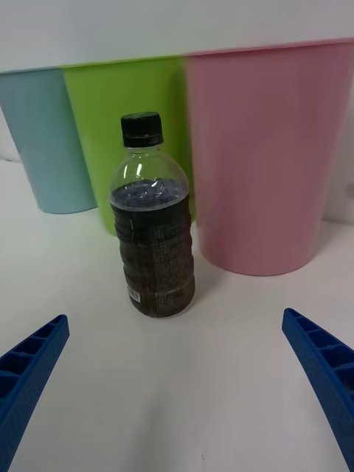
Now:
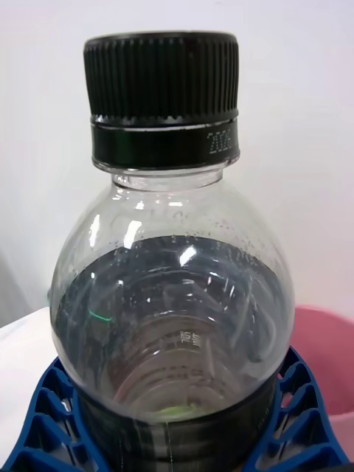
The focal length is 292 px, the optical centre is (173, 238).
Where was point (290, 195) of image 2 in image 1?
out of view
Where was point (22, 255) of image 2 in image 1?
out of view
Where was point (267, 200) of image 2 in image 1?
out of view
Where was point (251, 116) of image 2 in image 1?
out of view
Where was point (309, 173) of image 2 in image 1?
out of view
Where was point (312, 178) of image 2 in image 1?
out of view
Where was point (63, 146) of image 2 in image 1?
out of view
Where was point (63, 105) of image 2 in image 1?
out of view
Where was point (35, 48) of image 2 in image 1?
out of view
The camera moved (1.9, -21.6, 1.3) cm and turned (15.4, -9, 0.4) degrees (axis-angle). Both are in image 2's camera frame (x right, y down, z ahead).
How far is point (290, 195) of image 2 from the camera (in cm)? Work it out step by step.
In image 1: out of view, so can't triangulate
Estimated depth ≈ 33.4 cm
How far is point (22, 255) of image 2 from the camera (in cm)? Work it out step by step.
In image 1: out of view, so can't triangulate
Estimated depth ≈ 99.4 cm
